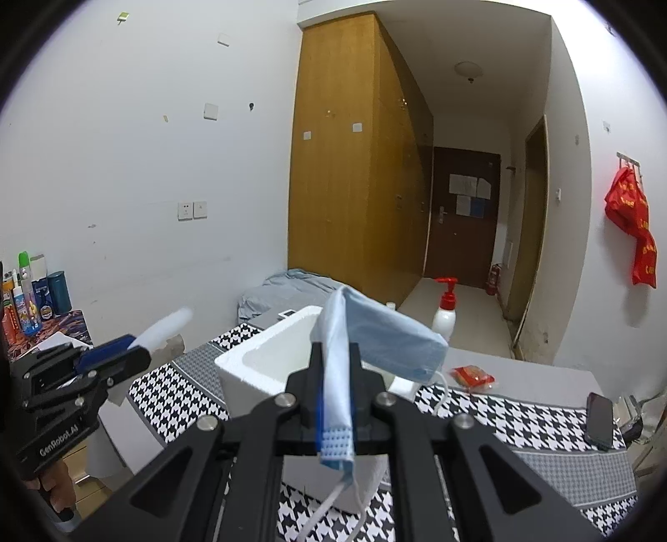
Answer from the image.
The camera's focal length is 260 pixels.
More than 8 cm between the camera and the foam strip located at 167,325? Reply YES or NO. YES.
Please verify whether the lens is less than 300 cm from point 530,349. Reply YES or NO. YES.
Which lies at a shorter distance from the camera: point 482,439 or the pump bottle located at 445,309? Point 482,439.
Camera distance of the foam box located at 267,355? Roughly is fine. 27 cm.
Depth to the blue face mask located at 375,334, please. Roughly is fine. 13 cm.
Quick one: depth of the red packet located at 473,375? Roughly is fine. 41 cm.
